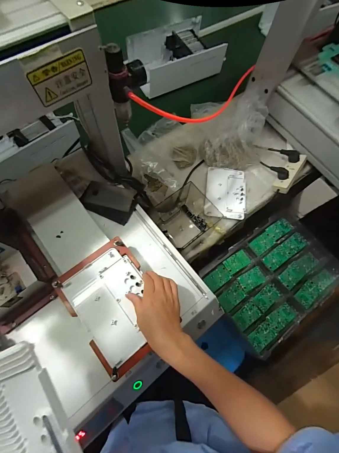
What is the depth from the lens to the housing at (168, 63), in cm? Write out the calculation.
Opposite edges: (140, 88), (225, 55)
Actual span parallel to the image plane ≈ 37.9 cm
Span in the image = sqrt((225 - 140)^2 + (88 - 55)^2) = 91 px
Focal length ≈ 220 px
Distance = focal length * actual span / span in the image = 220 * 37.9 / 91 = 91.6 cm
